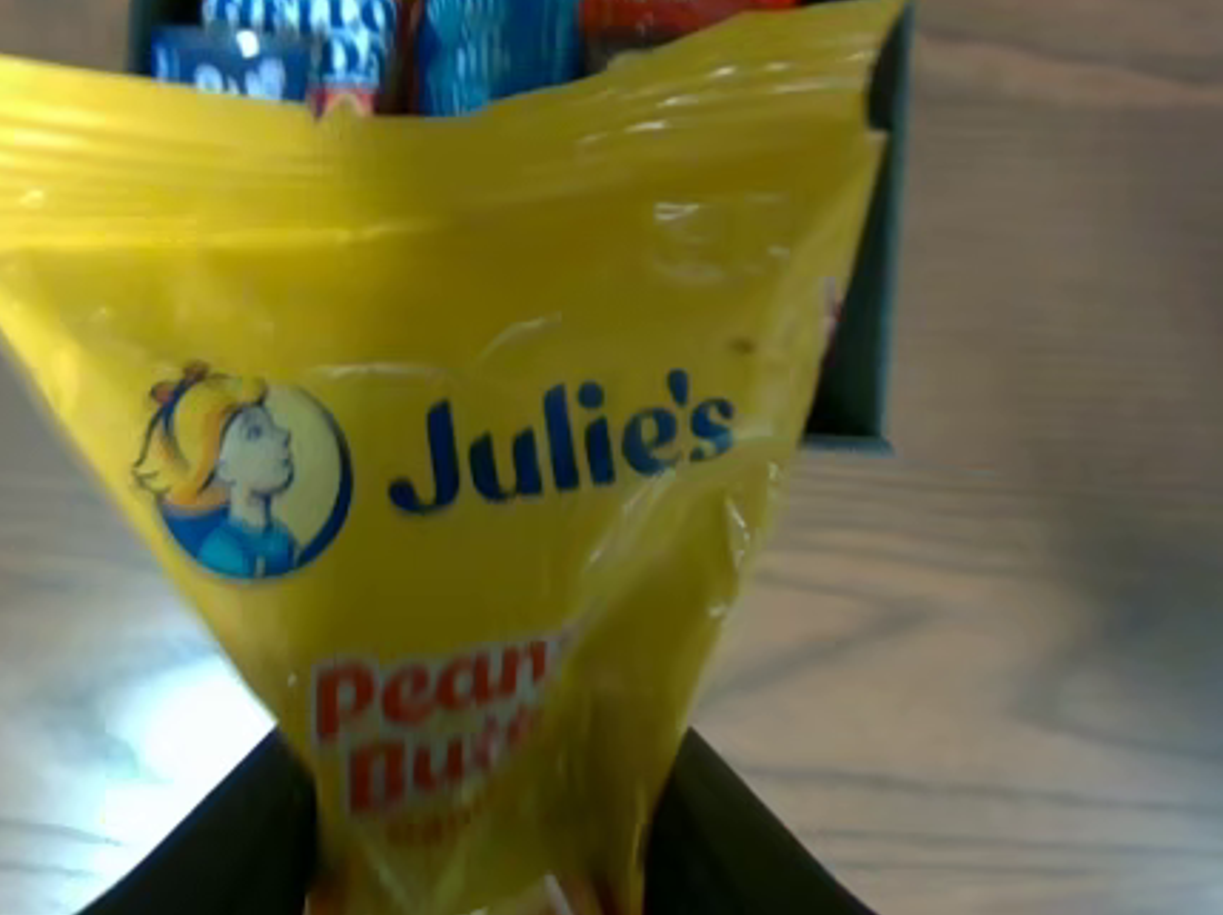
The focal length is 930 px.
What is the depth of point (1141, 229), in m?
0.330
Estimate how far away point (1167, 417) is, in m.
0.333
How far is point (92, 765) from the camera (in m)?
0.288
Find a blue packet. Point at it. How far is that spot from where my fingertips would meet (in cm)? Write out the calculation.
Where the fingertips would meet: pixel (468, 755), depth ≈ 9.5 cm
Blue packet: pixel (246, 64), depth ≈ 21.5 cm
Ahead = object depth − fingertip depth = 21.5 − 9.5 = 12.0 cm
Right of the fingertips ≈ -5.3 cm
Down from the fingertips ≈ -11.8 cm
Distance = √(ahead² + right² + down²) = √(12.0² + (-5.3)² + (-11.8)²) = 17.6 cm
